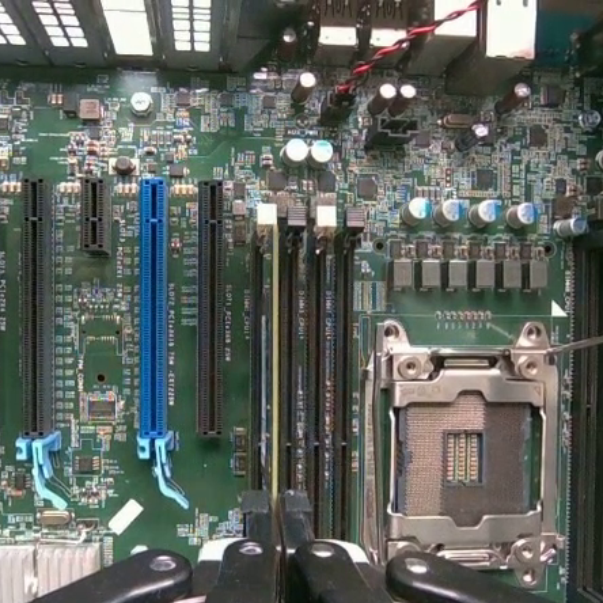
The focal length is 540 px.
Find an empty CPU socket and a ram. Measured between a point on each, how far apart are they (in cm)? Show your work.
Empty CPU socket: pixel (465, 454), depth ≈ 20.2 cm
Ram: pixel (275, 355), depth ≈ 18.6 cm
Gap across the image ≈ 8.3 cm
Depth gap = 20.2 − 18.6 = 1.6 cm
Distance = √(gap across the image² + depth gap²) = √(8.3² + 1.6²) = 8.5 cm
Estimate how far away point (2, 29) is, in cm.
16.8
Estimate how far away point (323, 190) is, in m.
0.199
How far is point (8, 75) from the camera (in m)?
0.190
